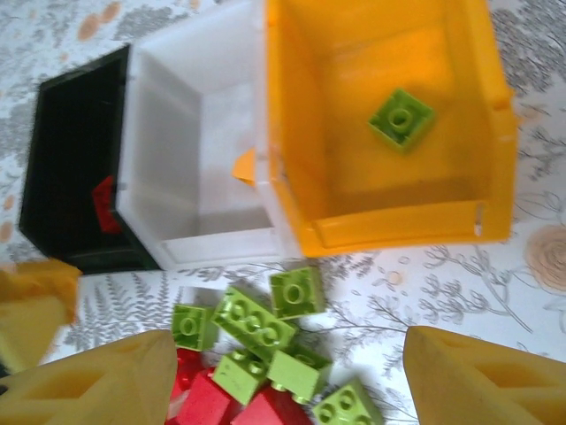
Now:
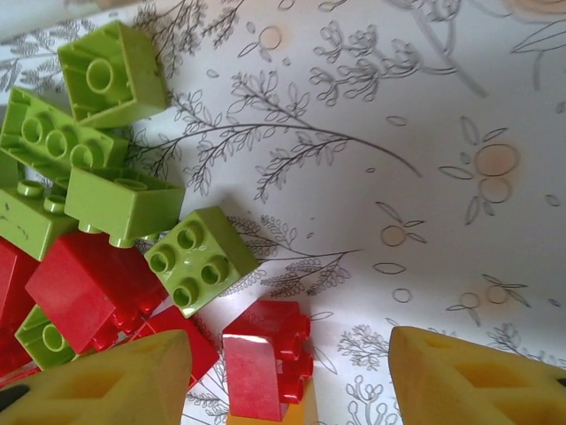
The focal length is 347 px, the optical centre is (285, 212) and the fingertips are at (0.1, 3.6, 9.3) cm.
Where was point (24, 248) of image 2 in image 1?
[234, 395]
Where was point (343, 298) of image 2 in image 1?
out of view
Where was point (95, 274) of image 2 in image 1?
[283, 419]
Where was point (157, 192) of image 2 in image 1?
[325, 368]
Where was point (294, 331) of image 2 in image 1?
out of view
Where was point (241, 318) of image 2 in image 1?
out of view
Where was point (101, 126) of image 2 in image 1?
[285, 319]
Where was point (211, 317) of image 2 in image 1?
out of view
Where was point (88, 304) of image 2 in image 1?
out of view
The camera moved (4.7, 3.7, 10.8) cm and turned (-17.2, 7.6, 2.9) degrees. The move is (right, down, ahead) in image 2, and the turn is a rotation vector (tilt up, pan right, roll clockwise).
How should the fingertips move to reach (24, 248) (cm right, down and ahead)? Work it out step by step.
Match in image 1: (234, 395)
Lens distortion: small
Without the rotation = (234, 395) rotated by (17.2, -7.6, -2.9) degrees = (200, 283)
Shift in x = 200 - 24 = 176 px
Pixels from centre = 200 - 285 = -85 px
Depth = (focal length * move right - pixels from centre * move ahead) / shift = (347 * 4.7 - (-85) * 10.8) / 176 = (1630.9 - (-918)) / 176 = 2548.9 / 176 = 14.5 cm
Right of the camera: about -11.1 cm
Down from the camera: about 1.5 cm
Offset = (right, down, depth) - fingertips = (-11.1, 1.5, 14.5) - (0.1, 3.6, 9.3) = (-11.2, -2.1, 5.2) cm
Between the fingers? no
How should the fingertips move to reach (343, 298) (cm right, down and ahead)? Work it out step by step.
Match in image 1: out of view, so can't triangulate
Estimated depth: about 13.6 cm
Right of the camera = (x - centre x) * depth / focal length = (343 - 285) * 13.6 / 347 = 2.3 cm
Down from the camera = (y - centre y) * depth / focal length = (298 - 212) * 13.6 / 347 = 3.4 cm
Offset = (right, down, depth) - fingertips = (2.3, 3.4, 13.6) - (0.1, 3.6, 9.3) = (2.2, -0.2, 4.3) cm
Between the fingers? no
